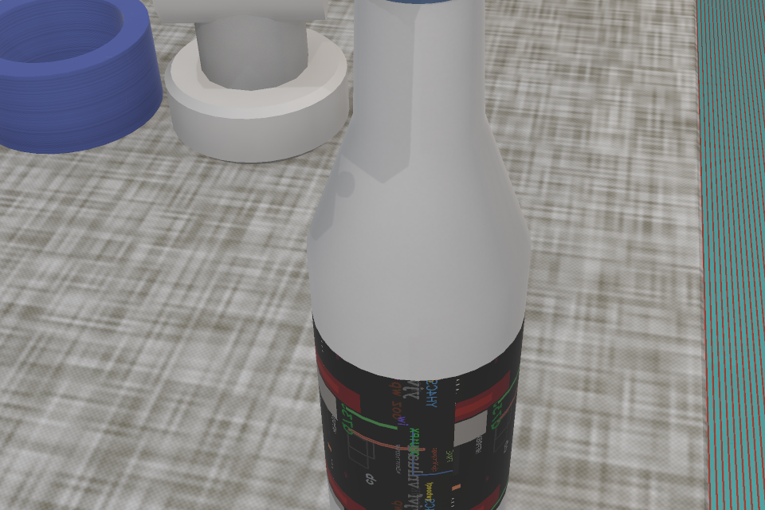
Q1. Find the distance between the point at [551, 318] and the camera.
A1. 44.3 cm

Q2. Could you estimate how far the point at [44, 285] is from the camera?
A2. 46.6 cm

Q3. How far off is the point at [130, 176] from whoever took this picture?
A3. 52.9 cm

